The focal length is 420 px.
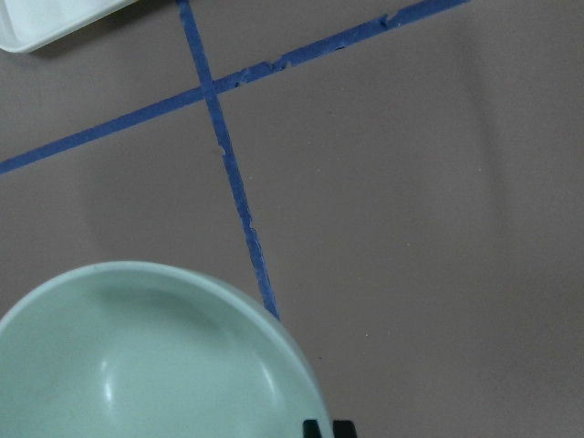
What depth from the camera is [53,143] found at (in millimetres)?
351

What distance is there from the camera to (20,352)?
0.180 metres

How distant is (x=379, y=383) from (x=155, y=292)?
0.193 metres

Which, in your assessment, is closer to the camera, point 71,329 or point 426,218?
point 71,329

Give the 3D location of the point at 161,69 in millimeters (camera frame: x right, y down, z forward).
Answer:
(-98, -110, 314)

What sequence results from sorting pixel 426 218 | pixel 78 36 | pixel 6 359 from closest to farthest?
pixel 6 359 < pixel 426 218 < pixel 78 36

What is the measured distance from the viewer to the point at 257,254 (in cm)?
31.6

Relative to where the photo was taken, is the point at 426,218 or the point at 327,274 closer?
the point at 426,218

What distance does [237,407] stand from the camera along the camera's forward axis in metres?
0.189

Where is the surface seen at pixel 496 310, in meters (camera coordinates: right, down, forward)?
(0.134, 0.061, 0.277)

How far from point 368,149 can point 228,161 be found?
10.2cm

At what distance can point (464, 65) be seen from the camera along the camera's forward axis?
260mm

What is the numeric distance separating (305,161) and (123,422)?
189 millimetres

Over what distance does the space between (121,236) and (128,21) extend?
0.167 meters

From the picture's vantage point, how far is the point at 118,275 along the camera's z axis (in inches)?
7.10

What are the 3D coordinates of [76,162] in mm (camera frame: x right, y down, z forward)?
(-179, -45, 348)

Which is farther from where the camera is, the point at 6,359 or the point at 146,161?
the point at 146,161

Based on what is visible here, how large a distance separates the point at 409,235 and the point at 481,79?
107mm

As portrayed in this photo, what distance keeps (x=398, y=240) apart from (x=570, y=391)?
0.146 m

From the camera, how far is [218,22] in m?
0.297

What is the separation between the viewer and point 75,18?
32.2 cm

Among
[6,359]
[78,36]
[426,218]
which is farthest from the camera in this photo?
[78,36]

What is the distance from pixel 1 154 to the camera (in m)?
0.367
